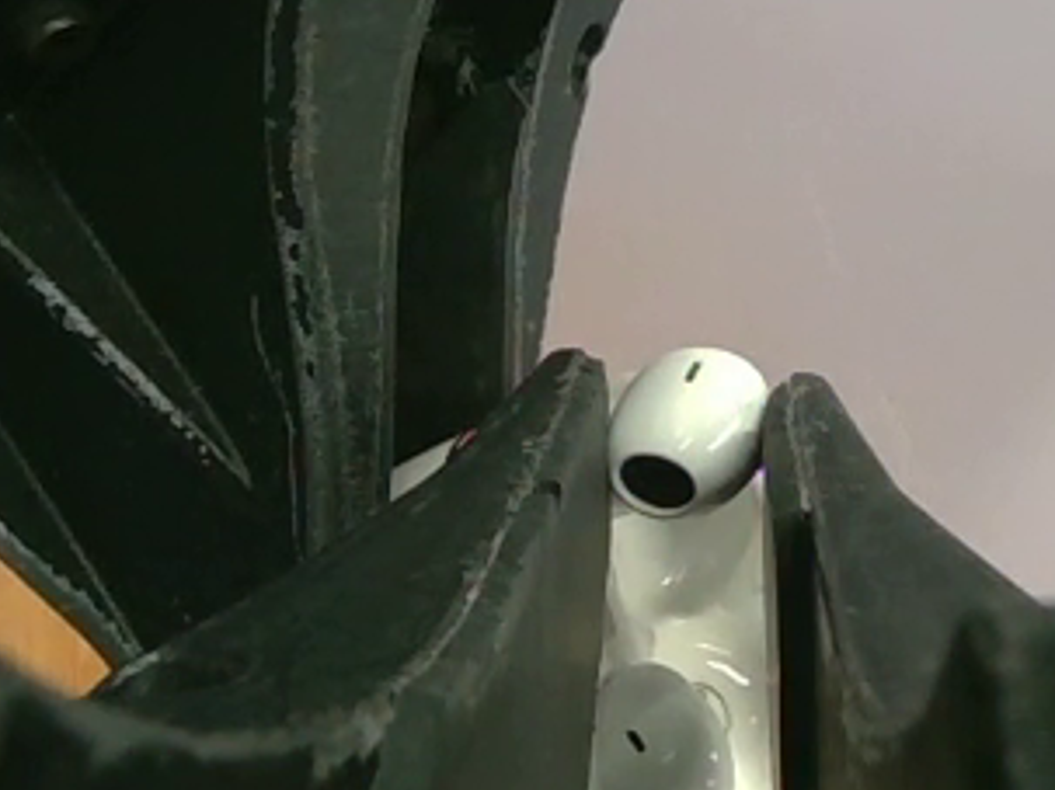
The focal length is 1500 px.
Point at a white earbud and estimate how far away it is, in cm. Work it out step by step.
Pixel: (680, 436)
Edges: (689, 349), (689, 509)
Size in pixels = 509 - 349 = 160 px
Physical size ≈ 1.5 cm
Depth = focal length × physical size / size in pixels = 1500 × 1.5 / 160 = 14.1 cm
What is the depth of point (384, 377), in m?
0.139
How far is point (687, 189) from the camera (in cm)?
80.5
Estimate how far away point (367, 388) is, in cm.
13.6
